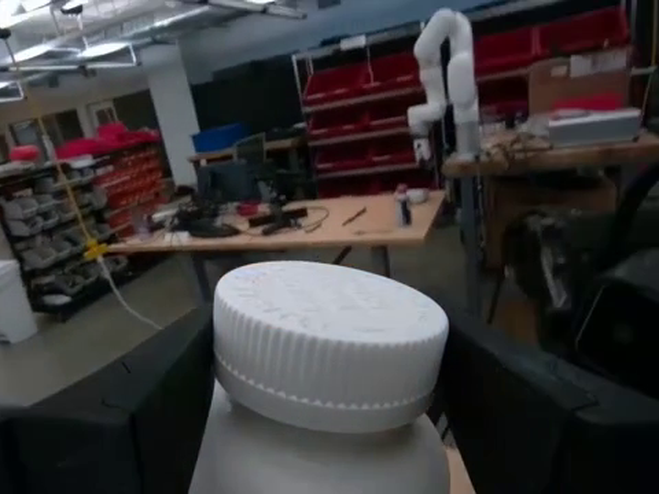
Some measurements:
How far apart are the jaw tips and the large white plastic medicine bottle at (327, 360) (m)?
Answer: 0.035
